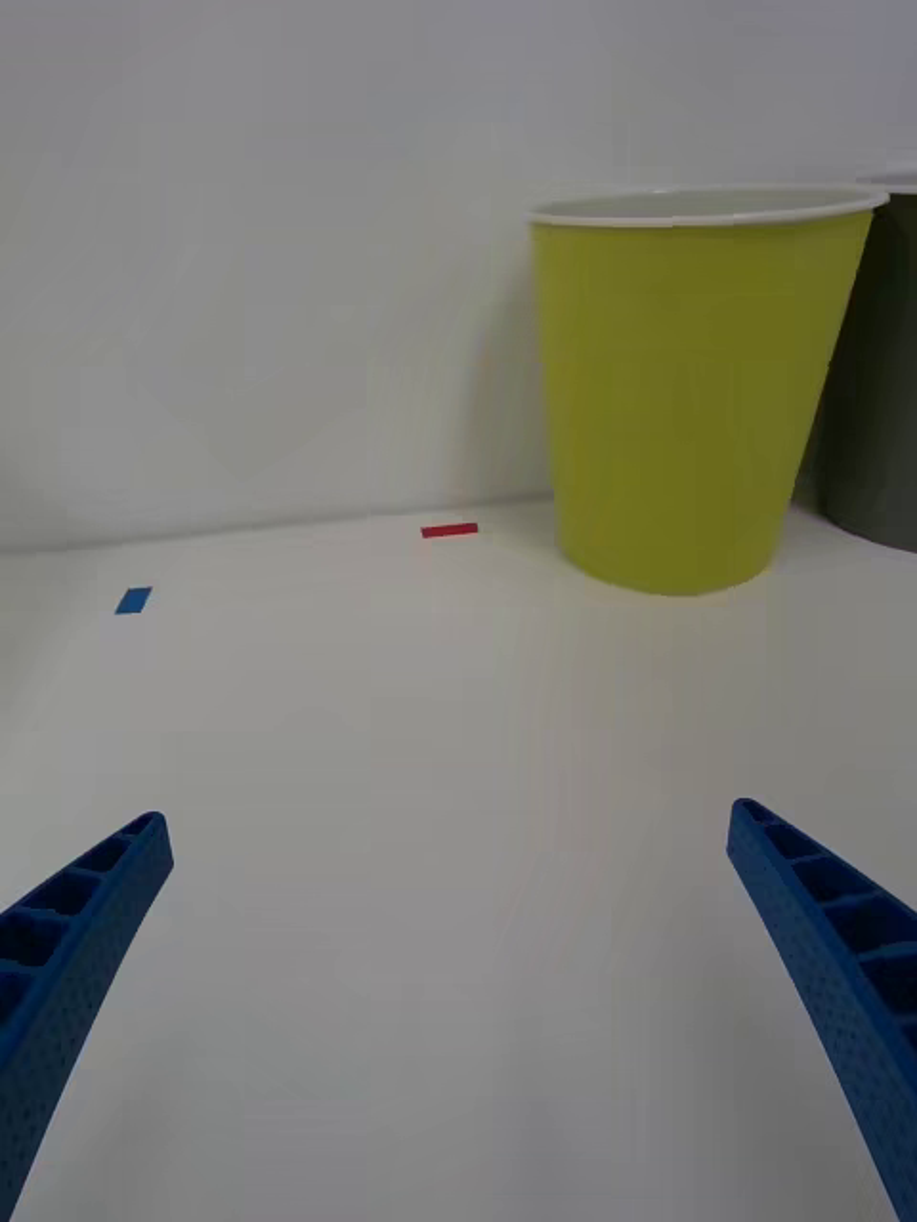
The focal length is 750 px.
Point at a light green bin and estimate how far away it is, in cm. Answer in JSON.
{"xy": [690, 384], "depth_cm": 42.0}
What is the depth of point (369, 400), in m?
0.59
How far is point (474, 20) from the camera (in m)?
0.47
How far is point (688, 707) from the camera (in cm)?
40.3
